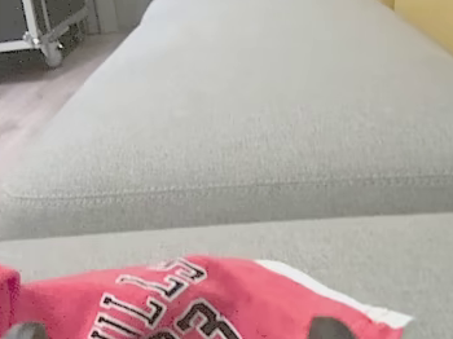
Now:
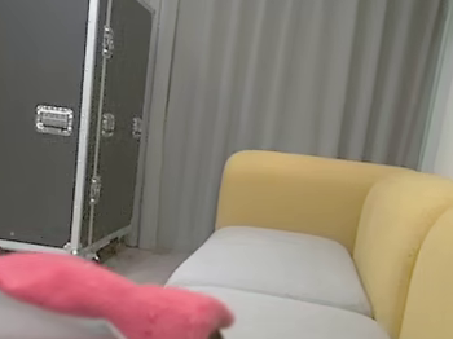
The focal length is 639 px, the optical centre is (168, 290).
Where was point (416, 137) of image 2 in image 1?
out of view
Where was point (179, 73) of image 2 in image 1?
out of view
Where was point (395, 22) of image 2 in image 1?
out of view
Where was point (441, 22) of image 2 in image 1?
out of view
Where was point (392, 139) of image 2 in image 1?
out of view
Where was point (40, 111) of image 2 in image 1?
out of view
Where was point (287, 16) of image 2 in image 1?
out of view
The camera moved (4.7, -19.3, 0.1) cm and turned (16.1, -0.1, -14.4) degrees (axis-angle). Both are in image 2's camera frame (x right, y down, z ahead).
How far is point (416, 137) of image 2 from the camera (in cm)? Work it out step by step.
In image 1: out of view, so can't triangulate
Estimated depth: about 333.0 cm
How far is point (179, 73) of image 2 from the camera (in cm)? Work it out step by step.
In image 1: out of view, so can't triangulate
Estimated depth: about 350.2 cm
